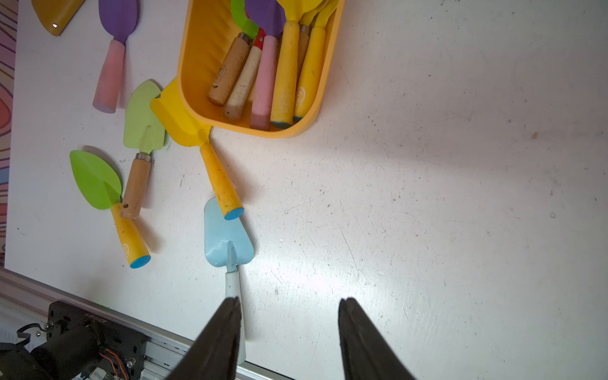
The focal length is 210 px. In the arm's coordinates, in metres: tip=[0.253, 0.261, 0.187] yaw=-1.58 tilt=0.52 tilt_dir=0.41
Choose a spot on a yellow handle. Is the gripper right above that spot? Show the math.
Yellow handle: at (229, 201)
Going straight down, the gripper lands at: (326, 233)
Error right in the picture: about -0.111 m
Error up in the picture: about 0.038 m
Picture right, in the arm's axes = (cos(yaw), sin(yaw)) = (cos(-1.58), sin(-1.58)) = (-0.009, -1.000)
Picture up, in the arm's axes = (-sin(yaw), cos(yaw)) = (1.000, -0.009)
Move = error right * picture right + error up * picture up = -0.111 * (-0.009, -1.000) + 0.038 * (1.000, -0.009) = (0.039, 0.111) m
New position = tip + move = (0.253, 0.261) + (0.039, 0.111) = (0.292, 0.372) m
Length of the move = sqrt(0.039^2 + 0.111^2) = 0.118 m
Lined up (within 0.02 m)? 0.118 >= 0.02, so no
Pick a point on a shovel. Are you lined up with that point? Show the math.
Shovel: at (188, 132)
Going straight down, the gripper lands at: (326, 233)
Error right in the picture: about -0.197 m
Error up in the picture: about 0.127 m
Picture right, in the arm's axes = (cos(yaw), sin(yaw)) = (cos(-1.58), sin(-1.58)) = (-0.009, -1.000)
Picture up, in the arm's axes = (-sin(yaw), cos(yaw)) = (1.000, -0.009)
Move = error right * picture right + error up * picture up = -0.197 * (-0.009, -1.000) + 0.127 * (1.000, -0.009) = (0.129, 0.196) m
New position = tip + move = (0.253, 0.261) + (0.129, 0.196) = (0.382, 0.457) m
Length of the move = sqrt(0.129^2 + 0.196^2) = 0.235 m
Lined up (within 0.02 m)? 0.235 >= 0.02, so no
